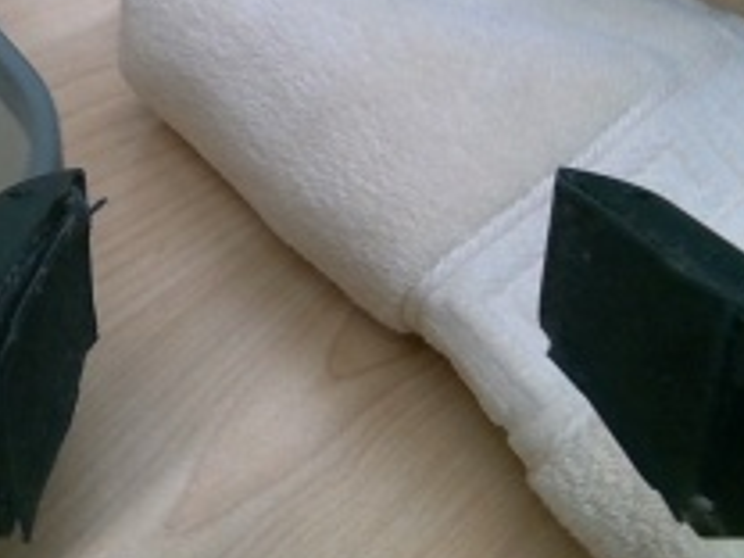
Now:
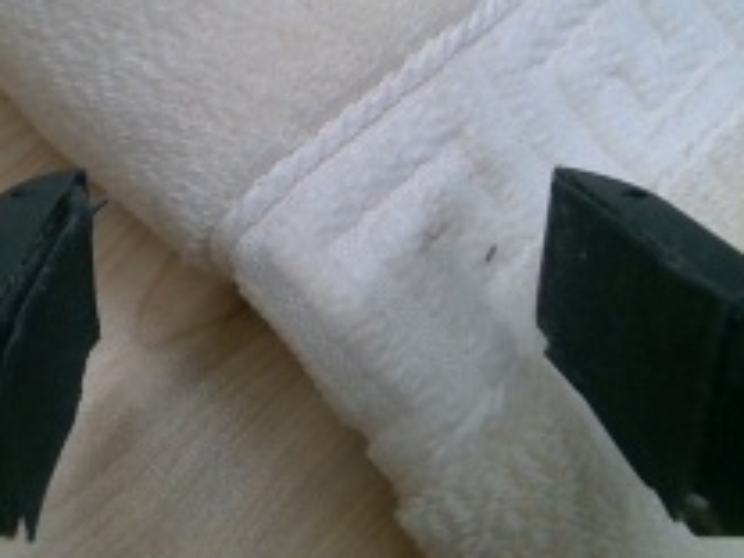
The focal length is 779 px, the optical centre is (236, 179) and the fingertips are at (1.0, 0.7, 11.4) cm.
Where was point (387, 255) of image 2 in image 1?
[523, 309]
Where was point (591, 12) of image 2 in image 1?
[649, 165]
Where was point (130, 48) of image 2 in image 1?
[358, 173]
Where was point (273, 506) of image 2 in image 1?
[421, 497]
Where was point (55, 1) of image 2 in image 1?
[305, 141]
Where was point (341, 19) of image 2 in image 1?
[491, 163]
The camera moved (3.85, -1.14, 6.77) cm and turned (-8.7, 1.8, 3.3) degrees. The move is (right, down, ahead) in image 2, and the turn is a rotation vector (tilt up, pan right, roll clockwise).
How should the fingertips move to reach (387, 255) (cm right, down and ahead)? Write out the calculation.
In image 1: (523, 309)
Lens distortion: small
Corrected for the turn = (523, 309) rotated by (8.7, -1.8, -3.3) degrees = (496, 173)
Shift in x = 496 - 387 = 109 px
Pixels from centre = 496 - 236 = 260 px
Depth = (focal length * move right - pixels from centre * move ahead) / shift = (779 * 3.85 - 260 * 6.77) / 109 = (2999.15 - 1760.2) / 109 = 1238.95 / 109 = 11.4 cm
Right of the camera = (x - centre x) * depth / focal length = (387 - 236) * 11.4 / 779 = 2.2 cm
Down from the camera = (y - centre y) * depth / focal length = (255 - 179) * 11.4 / 779 = 1.1 cm
Offset = (right, down, depth) - fingertips = (2.2, 1.1, 11.4) - (1.0, 0.7, 11.4) = (1.2, 0.4, 0.0) cm
Would closing now pinch that exact spot? yes
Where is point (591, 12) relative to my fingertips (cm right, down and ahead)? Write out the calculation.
In image 1: (649, 165)
Lens distortion: small
Corrected for the turn = (649, 165) rotated by (8.7, -1.8, -3.3) degrees = (620, 23)
Shift in x = 620 - 591 = 29 px
Pixels from centre = 620 - 236 = 384 px
Depth = (focal length * move right - pixels from centre * move ahead) / shift = (779 * 3.85 - 384 * 6.77) / 29 = (2999.15 - 2599.68) / 29 = 399.47 / 29 = 13.8 cm
Right of the camera = (x - centre x) * depth / focal length = (591 - 236) * 13.8 / 779 = 6.3 cm
Down from the camera = (y - centre y) * depth / focal length = (12 - 179) * 13.8 / 779 = -3.0 cm
Offset = (right, down, depth) - fingertips = (6.3, -3.0, 13.8) - (1.0, 0.7, 11.4) = (5.3, -3.7, 2.4) cm
Would closing now pinch that exact spot? no
